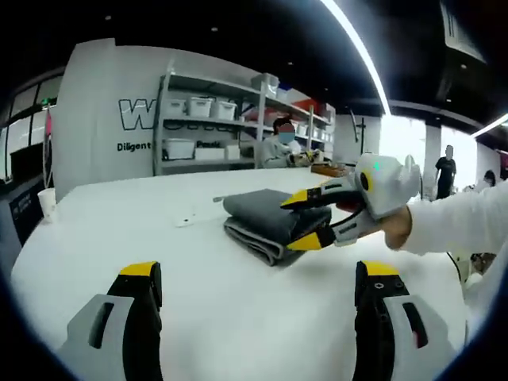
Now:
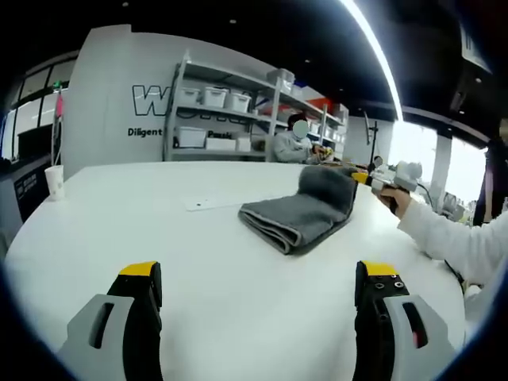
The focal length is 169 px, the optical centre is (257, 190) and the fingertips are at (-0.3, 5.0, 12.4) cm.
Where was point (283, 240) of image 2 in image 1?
[266, 252]
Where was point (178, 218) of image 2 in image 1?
[166, 235]
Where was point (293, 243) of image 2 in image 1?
[276, 255]
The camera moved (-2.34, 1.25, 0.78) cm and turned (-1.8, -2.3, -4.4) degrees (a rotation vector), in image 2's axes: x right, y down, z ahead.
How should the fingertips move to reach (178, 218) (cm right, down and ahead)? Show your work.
Match in image 1: (166, 235)
Lens distortion: too large to triangulate
Depth ≈ 28.7 cm
Right of the camera ≈ -14.7 cm
Down from the camera ≈ 5.3 cm
From the fingertips = (right, down, depth) − fingertips = (-14.7, 5.3, 28.7) − (-0.3, 5.0, 12.4) = (-14.4, 0.3, 16.3) cm
Would the fingertips close on that exact spot? no
